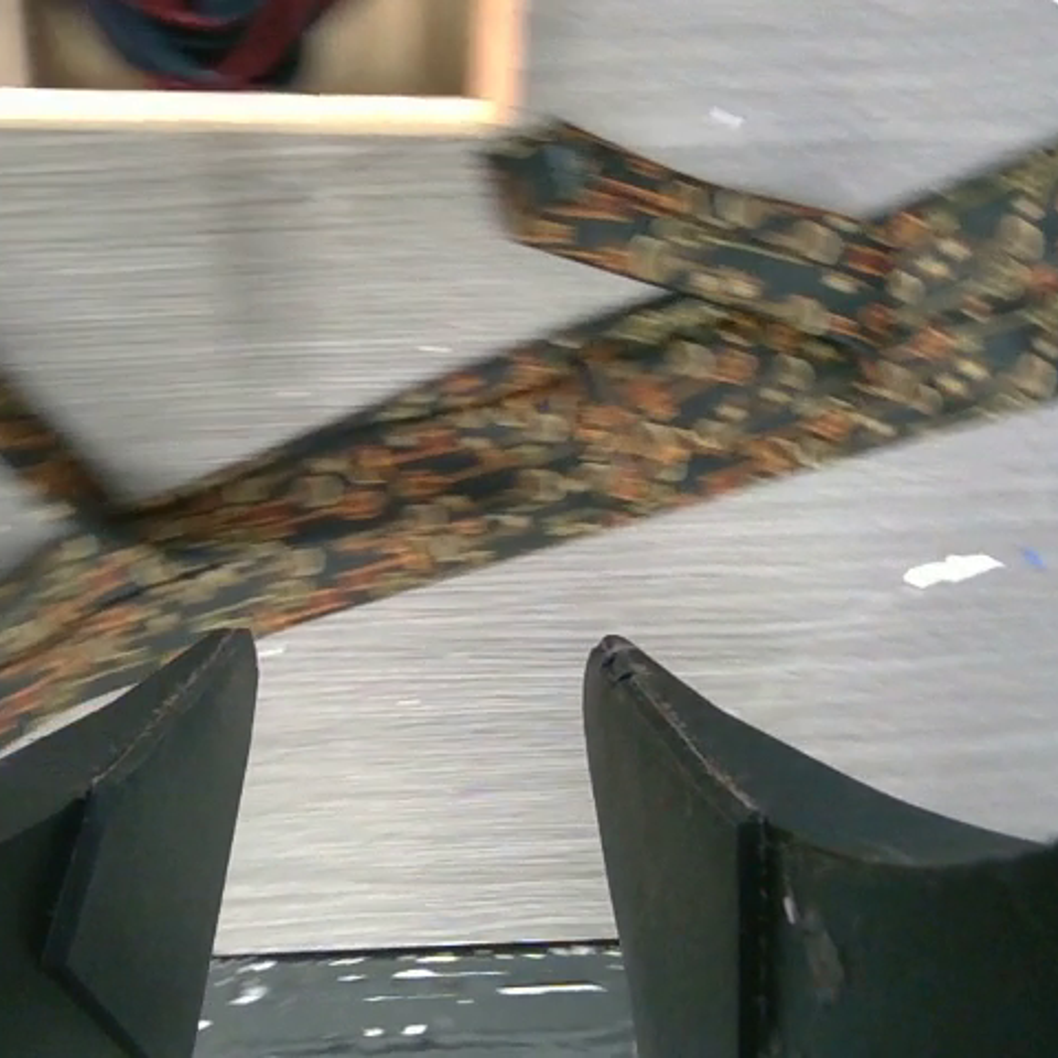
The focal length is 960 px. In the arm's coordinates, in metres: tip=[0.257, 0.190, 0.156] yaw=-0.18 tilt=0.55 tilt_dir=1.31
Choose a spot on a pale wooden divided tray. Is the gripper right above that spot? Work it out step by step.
Pale wooden divided tray: pixel (413, 60)
Spot straight below the gripper: (394, 445)
Error right in the picture ≈ 0.006 m
Error up in the picture ≈ 0.102 m
Picture right, in the arm's axes = (cos(yaw), sin(yaw)) = (cos(-0.18), sin(-0.18)) = (0.984, -0.179)
Picture up, in the arm's axes = (-sin(yaw), cos(yaw)) = (0.179, 0.984)
Move = error right · picture right + error up · picture up = 0.006 · (0.984, -0.179) + 0.102 · (0.179, 0.984) = (0.024, 0.099) m
New position = tip + move = (0.257, 0.190) + (0.024, 0.099) = (0.281, 0.289) m
Length of the move = √(0.024² + 0.099²) = 0.102 m
Lined up (within 0.02 m)? 0.102 ≥ 0.02, so no
